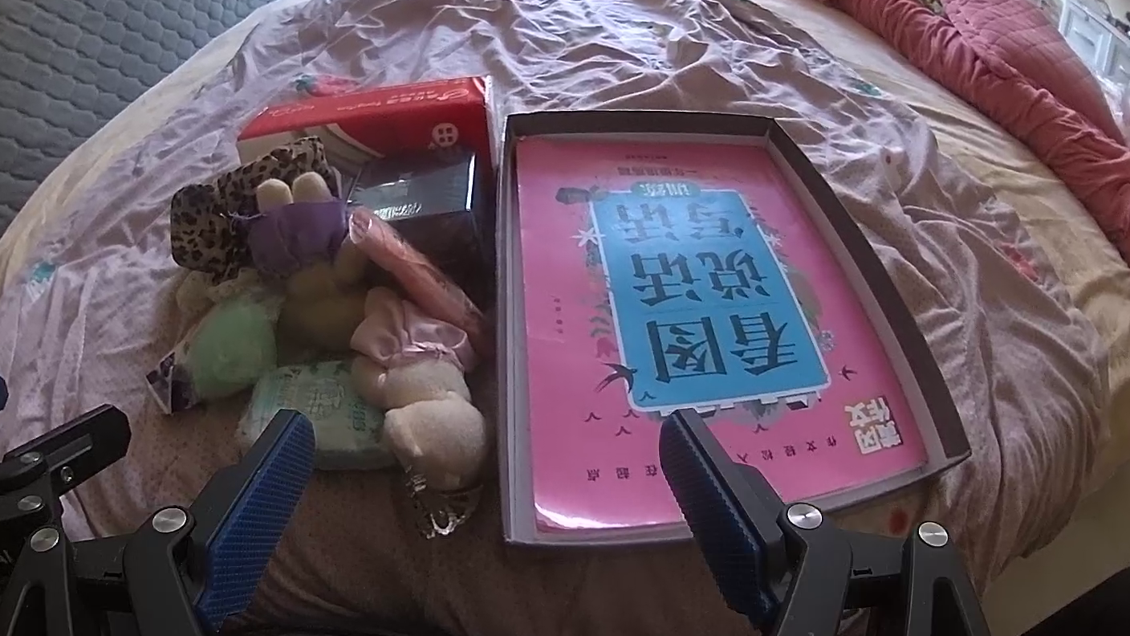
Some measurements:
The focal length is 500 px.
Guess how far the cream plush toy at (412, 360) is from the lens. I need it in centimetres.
The cream plush toy at (412, 360) sits about 20.5 centimetres away.
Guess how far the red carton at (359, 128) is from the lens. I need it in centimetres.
The red carton at (359, 128) sits about 29.9 centimetres away.
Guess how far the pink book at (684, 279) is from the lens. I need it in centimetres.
The pink book at (684, 279) sits about 27.3 centimetres away.
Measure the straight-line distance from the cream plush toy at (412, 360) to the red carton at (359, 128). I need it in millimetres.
It comes to 169 millimetres.
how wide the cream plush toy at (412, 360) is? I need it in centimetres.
I'd estimate 4.4 centimetres.
